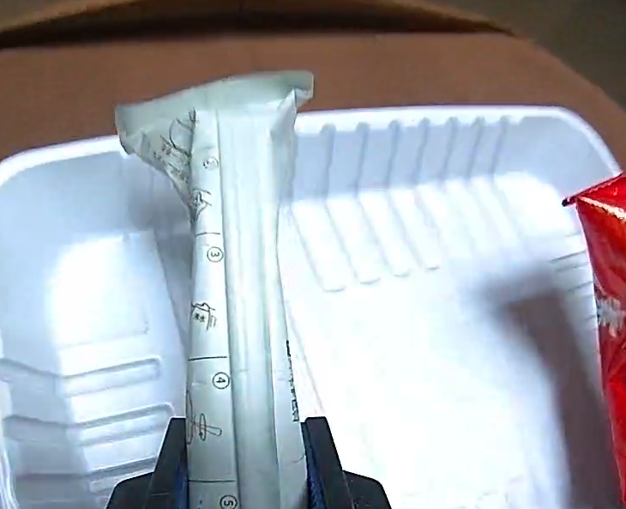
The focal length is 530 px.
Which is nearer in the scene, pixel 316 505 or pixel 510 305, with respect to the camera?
pixel 316 505

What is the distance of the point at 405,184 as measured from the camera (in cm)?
24.9

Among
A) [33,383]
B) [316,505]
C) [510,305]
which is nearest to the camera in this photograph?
[316,505]

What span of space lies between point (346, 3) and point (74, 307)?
22.7 centimetres

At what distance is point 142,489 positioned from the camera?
8.3 centimetres

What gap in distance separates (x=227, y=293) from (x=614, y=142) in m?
0.351

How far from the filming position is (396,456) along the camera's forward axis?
0.190 metres

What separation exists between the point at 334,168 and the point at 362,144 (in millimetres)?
16

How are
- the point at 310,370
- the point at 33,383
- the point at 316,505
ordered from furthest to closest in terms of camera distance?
the point at 310,370, the point at 33,383, the point at 316,505

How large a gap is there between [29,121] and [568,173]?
0.280m

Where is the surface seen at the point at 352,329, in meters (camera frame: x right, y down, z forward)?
(0.016, 0.030, 0.212)

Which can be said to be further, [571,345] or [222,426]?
[571,345]

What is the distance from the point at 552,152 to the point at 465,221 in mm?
74

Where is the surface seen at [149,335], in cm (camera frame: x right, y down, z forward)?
(-5.9, 2.9, 18.5)

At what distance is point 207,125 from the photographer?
12.2 centimetres

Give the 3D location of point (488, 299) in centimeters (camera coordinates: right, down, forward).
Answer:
(8.2, 2.0, 23.9)

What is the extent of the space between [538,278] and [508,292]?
2.4 cm

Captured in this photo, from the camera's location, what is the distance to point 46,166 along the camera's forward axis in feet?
0.547

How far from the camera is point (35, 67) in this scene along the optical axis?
0.229 meters

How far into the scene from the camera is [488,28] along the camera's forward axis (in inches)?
13.79

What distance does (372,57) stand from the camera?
11.71 inches

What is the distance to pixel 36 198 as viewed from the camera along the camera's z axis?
171 mm

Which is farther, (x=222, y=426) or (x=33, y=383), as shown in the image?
(x=33, y=383)
